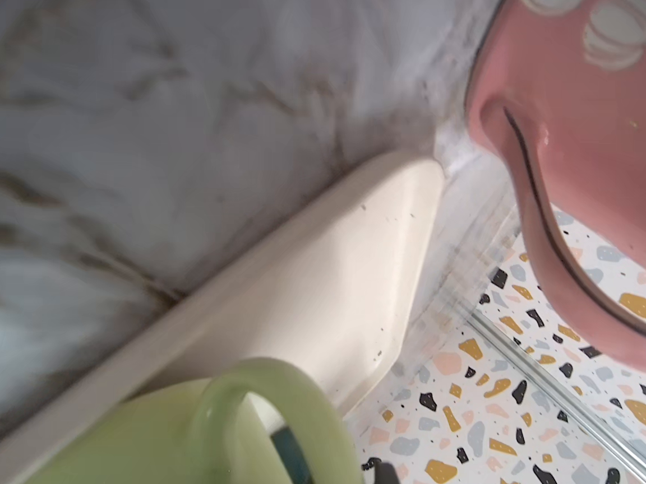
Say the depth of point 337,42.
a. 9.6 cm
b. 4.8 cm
a
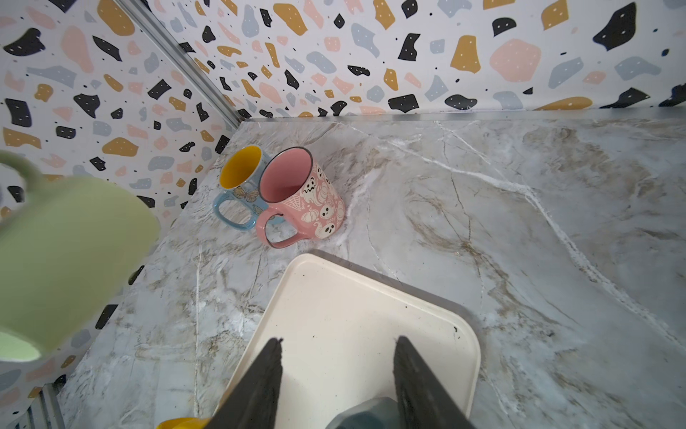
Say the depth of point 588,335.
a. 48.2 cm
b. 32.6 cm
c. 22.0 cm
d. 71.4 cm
c
